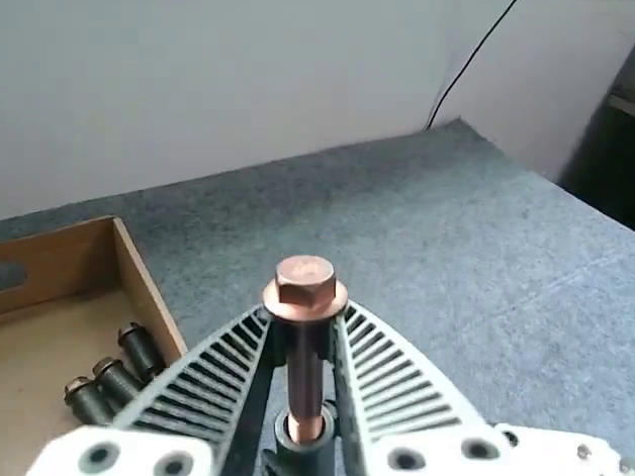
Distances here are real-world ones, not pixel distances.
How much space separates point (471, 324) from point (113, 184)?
1.219 ft

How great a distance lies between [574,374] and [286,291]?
37.0 cm

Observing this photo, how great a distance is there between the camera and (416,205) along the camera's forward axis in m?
0.511

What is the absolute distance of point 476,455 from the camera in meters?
0.072

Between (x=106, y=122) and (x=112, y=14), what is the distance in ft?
0.321

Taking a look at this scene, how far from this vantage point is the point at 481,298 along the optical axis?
431 mm

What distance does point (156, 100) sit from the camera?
0.437 m

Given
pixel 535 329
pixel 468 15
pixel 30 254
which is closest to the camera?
pixel 30 254

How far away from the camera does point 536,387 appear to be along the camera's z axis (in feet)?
1.219

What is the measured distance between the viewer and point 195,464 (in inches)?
2.73

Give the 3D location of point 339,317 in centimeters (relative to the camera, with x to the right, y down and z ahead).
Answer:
(0.5, 1.9, 11.0)

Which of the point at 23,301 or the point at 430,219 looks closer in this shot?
the point at 23,301

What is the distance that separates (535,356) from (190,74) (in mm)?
403

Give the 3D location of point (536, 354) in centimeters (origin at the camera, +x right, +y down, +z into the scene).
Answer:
(18.6, 9.9, 39.6)

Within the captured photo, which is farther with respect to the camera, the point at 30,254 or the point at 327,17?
the point at 327,17

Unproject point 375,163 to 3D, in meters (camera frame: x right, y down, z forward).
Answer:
(0.070, -0.090, 0.552)

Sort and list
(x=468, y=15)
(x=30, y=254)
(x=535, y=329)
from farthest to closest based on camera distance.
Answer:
(x=468, y=15), (x=535, y=329), (x=30, y=254)

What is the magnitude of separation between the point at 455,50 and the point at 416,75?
0.065 metres

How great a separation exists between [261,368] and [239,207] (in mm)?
341

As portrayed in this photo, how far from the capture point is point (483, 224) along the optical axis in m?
0.511

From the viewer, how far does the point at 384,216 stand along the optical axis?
1.585ft

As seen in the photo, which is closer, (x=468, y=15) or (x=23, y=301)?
(x=23, y=301)

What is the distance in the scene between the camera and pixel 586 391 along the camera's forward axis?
378 mm
